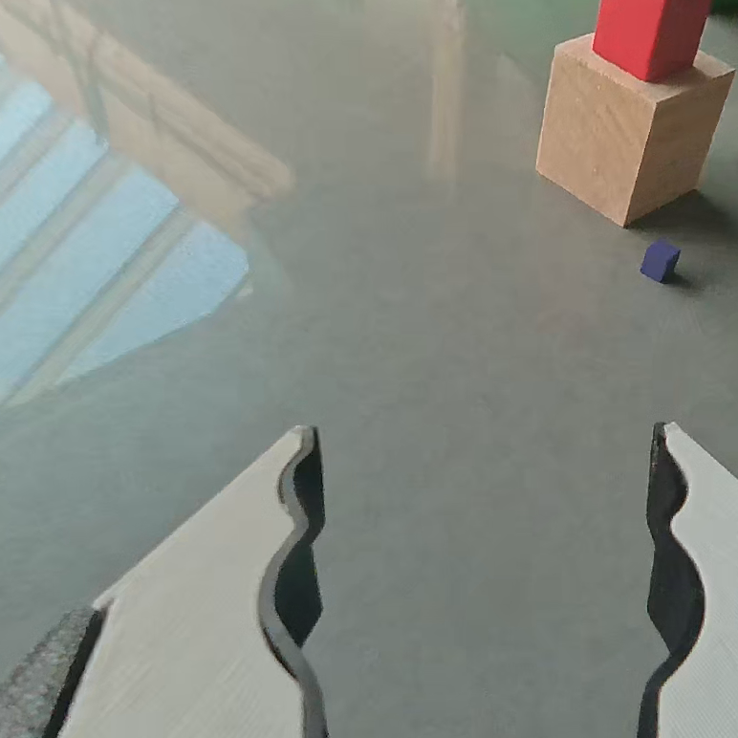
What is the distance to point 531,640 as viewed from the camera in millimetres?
185

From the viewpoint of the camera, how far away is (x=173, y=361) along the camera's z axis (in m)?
0.262

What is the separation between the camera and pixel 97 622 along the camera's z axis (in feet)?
0.301

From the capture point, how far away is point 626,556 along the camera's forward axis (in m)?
0.202

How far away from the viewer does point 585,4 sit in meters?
0.474

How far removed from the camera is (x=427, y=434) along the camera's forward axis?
238 millimetres

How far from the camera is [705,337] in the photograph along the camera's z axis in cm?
26.9

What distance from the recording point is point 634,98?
29.1 cm
